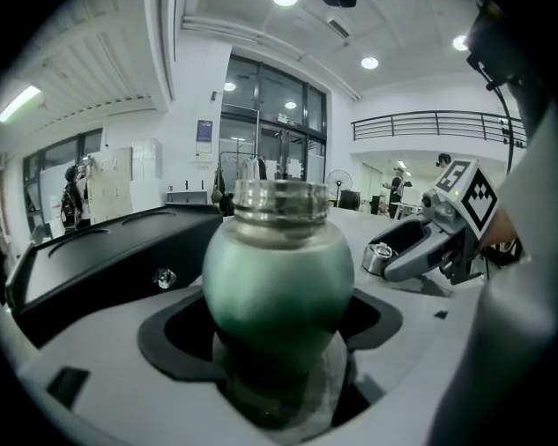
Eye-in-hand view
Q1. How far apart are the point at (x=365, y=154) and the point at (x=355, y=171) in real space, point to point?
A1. 0.82 metres.

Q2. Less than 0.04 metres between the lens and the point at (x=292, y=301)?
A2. No.

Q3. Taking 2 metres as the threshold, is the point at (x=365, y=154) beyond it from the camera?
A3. Yes.

